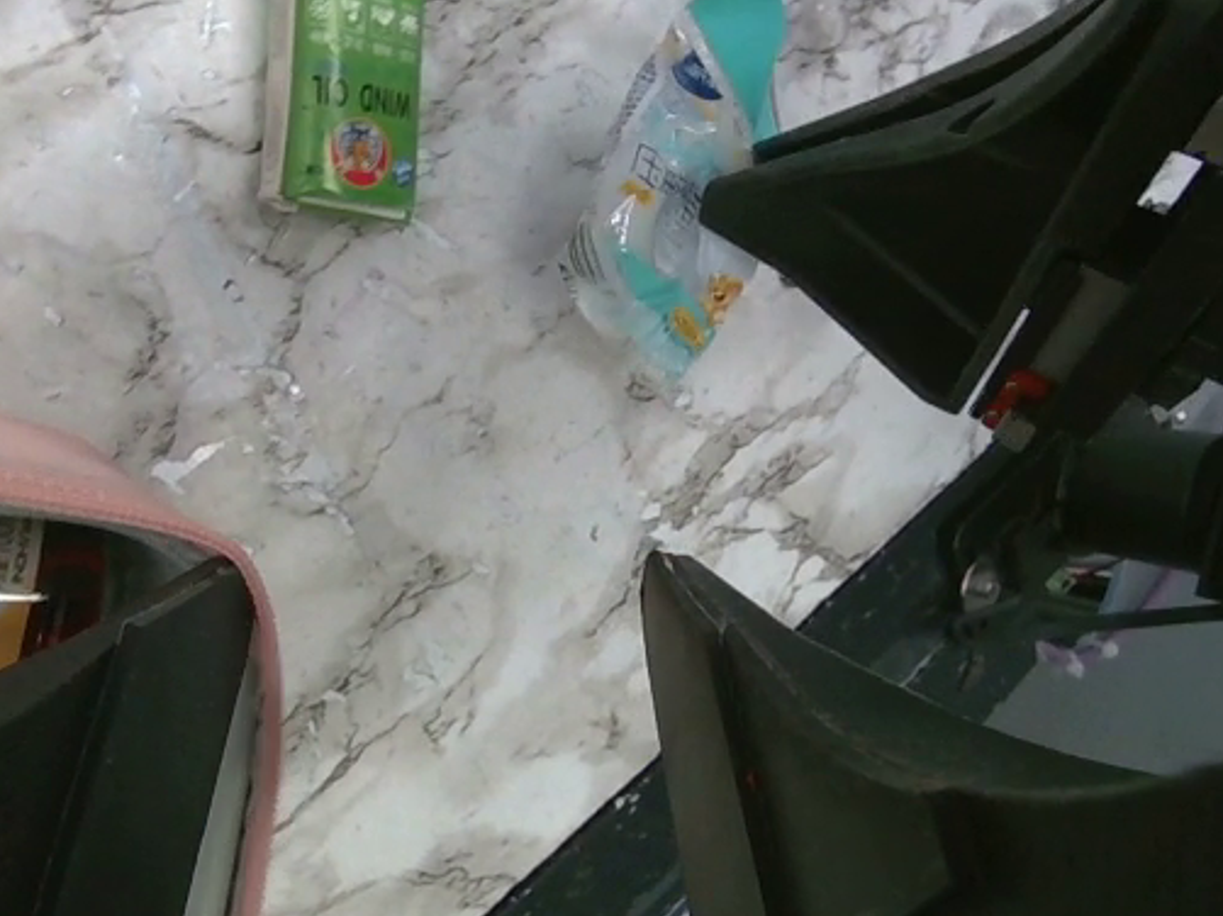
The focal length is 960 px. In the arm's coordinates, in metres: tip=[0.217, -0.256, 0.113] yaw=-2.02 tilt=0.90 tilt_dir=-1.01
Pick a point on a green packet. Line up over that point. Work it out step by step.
Green packet: at (347, 10)
Where the gripper would land: (225, 483)
Offset right in the picture ≈ 0.022 m
Offset up in the picture ≈ 0.106 m
Picture right, in the arm's axes = (cos(yaw), sin(yaw)) = (cos(-2.02), sin(-2.02)) = (-0.434, -0.901)
Picture up, in the arm's axes = (-sin(yaw), cos(yaw)) = (0.901, -0.434)
Move = offset right × picture right + offset up × picture up = 0.022 × (-0.434, -0.901) + 0.106 × (0.901, -0.434) = (0.086, -0.066) m
New position = tip + move = (0.217, -0.256) + (0.086, -0.066) = (0.303, -0.322) m
Distance to move = √(0.086² + (-0.066)²) = 0.108 m
Lined up before the move (within 0.02 m)? 0.108 ≥ 0.02, so no
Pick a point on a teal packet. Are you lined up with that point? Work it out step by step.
Teal packet: at (656, 278)
Where the gripper would land: (225, 483)
Offset right in the picture ≈ 0.091 m
Offset up in the picture ≈ 0.048 m
Picture right, in the arm's axes = (cos(yaw), sin(yaw)) = (cos(-2.02), sin(-2.02)) = (-0.434, -0.901)
Picture up, in the arm's axes = (-sin(yaw), cos(yaw)) = (0.901, -0.434)
Move = offset right × picture right + offset up × picture up = 0.091 × (-0.434, -0.901) + 0.048 × (0.901, -0.434) = (0.004, -0.103) m
New position = tip + move = (0.217, -0.256) + (0.004, -0.103) = (0.221, -0.359) m
Distance to move = √(0.004² + (-0.103)²) = 0.103 m
Lined up (within 0.02 m)? 0.103 ≥ 0.02, so no
